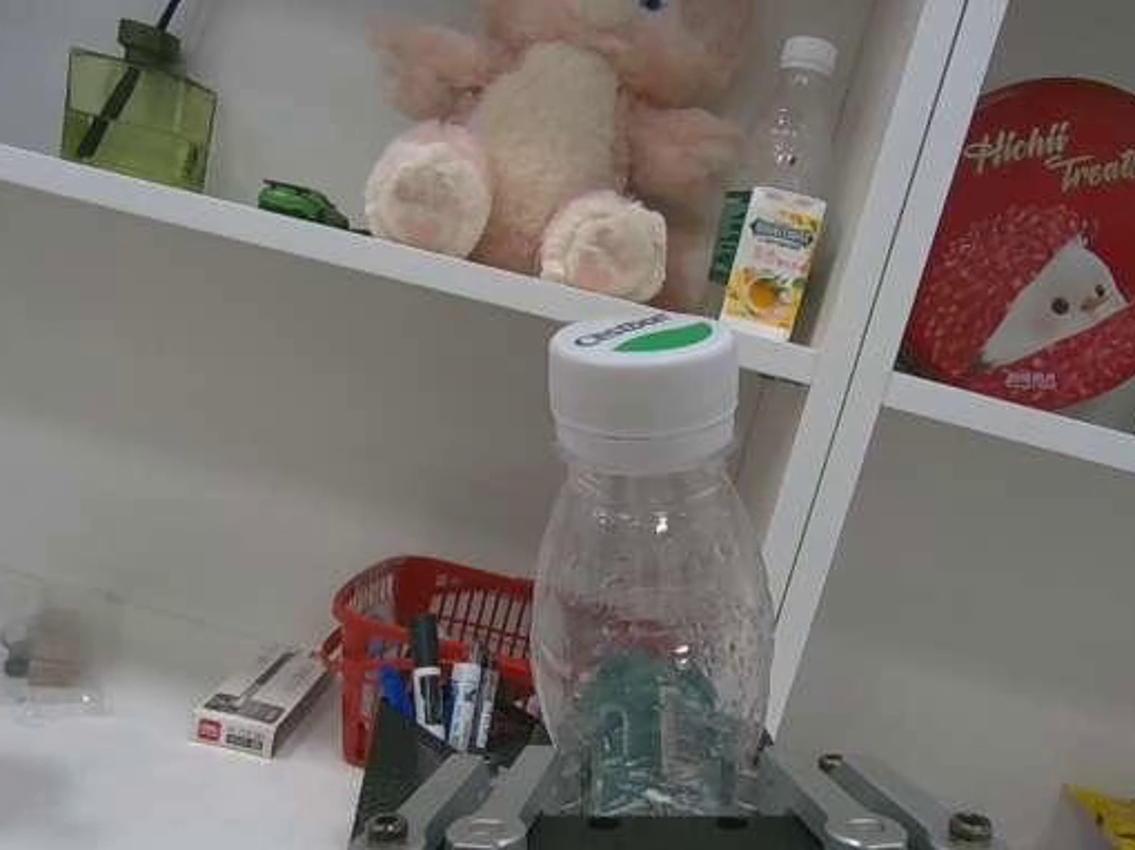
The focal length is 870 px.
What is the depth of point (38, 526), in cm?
73.0
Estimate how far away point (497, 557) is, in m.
0.704
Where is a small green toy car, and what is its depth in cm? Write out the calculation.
Location: (303, 201)
Endpoints: (258, 192), (340, 212)
Span in pixels = sqrt((340 - 258)^2 + (212 - 192)^2) = 84 px
True span ≈ 4.9 cm
Distance = focal length * true span / span in pixels = 870 * 4.9 / 84 = 50.8 cm
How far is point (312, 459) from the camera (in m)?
0.700
